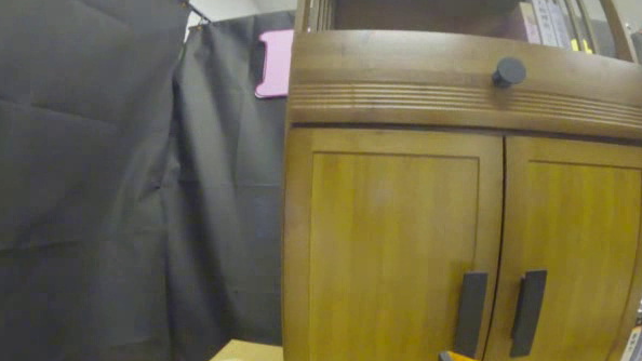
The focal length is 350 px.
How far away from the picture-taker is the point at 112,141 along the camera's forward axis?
1.059 meters

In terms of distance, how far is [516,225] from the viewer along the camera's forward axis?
41.8 cm

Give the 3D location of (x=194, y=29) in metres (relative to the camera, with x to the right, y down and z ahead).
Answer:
(-0.590, -0.780, 1.369)

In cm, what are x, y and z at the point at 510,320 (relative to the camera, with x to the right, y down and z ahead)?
(27.2, 23.1, 40.8)

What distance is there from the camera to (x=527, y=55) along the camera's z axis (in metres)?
0.433

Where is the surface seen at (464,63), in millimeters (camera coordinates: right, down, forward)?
(206, -196, 446)

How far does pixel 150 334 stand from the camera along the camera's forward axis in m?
1.058

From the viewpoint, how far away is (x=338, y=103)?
46.2 cm

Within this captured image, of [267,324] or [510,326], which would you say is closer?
[510,326]

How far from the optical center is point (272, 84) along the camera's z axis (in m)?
1.326

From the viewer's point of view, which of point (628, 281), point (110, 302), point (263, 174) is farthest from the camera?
point (263, 174)

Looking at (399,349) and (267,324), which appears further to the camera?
(267,324)

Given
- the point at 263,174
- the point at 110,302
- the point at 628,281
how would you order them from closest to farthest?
the point at 628,281 → the point at 110,302 → the point at 263,174

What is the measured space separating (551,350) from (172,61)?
5.465ft

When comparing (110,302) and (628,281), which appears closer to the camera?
(628,281)

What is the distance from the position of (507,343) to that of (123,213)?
1190 mm

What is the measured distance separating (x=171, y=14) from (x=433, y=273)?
158.3 cm

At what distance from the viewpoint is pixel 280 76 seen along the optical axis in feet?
4.356

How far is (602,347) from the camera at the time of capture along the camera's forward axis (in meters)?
0.370

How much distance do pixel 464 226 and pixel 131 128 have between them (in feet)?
3.882

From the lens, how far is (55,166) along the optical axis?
0.831 meters

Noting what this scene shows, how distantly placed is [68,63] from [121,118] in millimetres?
323

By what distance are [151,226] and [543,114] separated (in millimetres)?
1266
